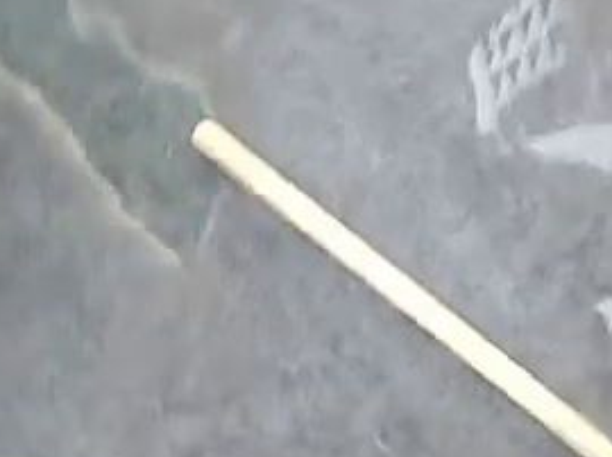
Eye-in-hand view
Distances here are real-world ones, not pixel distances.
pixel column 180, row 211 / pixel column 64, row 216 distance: 22 mm.
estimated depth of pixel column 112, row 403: 188 mm.
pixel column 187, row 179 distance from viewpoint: 201 mm.
